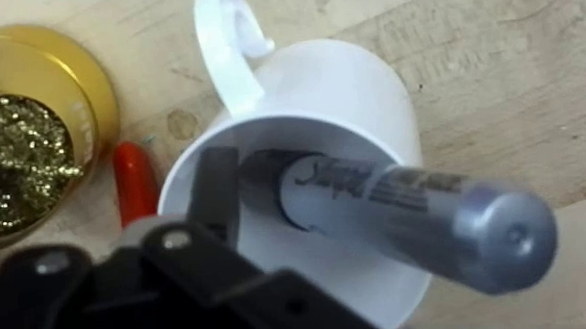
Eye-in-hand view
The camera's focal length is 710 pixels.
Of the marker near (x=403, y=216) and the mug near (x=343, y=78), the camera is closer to the marker.
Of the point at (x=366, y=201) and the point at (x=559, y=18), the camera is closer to the point at (x=366, y=201).
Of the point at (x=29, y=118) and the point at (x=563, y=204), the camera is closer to the point at (x=29, y=118).
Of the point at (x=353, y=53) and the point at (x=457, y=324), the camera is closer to the point at (x=353, y=53).
